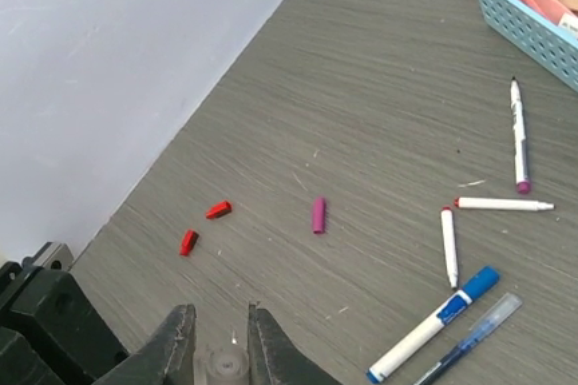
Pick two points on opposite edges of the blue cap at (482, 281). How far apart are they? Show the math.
Actual size ~ 3.2 cm
Opposite edges: (467, 295), (495, 271)
Size in the image = sqrt((495 - 467)**2 + (295 - 271)**2) = 37 px
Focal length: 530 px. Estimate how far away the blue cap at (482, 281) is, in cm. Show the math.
Distance = focal length * actual size / size in the image = 530 * 3.2 / 37 = 45.8 cm
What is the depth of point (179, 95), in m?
0.835
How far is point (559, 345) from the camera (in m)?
0.411
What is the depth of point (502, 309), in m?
0.439
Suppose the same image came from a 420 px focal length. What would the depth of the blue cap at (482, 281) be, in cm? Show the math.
Distance = focal length * actual size / size in the image = 420 * 3.2 / 37 = 36.3 cm
